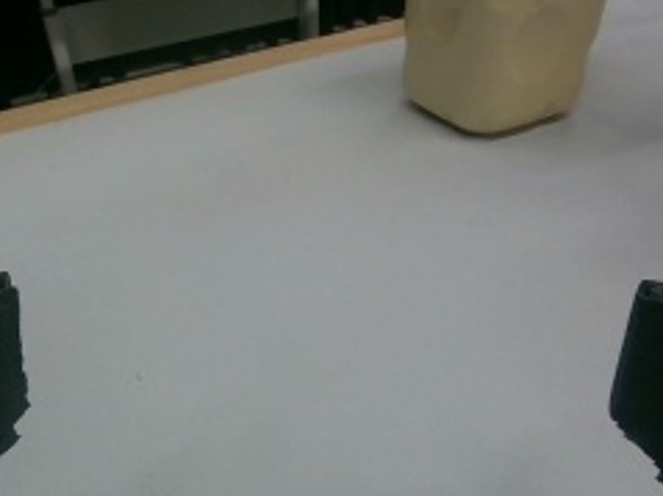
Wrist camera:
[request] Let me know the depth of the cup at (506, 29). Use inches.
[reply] about 12.3 in
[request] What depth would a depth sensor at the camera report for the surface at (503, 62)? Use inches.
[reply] about 12.7 in
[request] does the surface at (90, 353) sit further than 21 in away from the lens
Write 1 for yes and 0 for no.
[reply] 0
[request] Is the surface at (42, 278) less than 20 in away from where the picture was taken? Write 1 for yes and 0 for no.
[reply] 1
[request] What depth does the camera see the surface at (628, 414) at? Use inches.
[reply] about 3.7 in
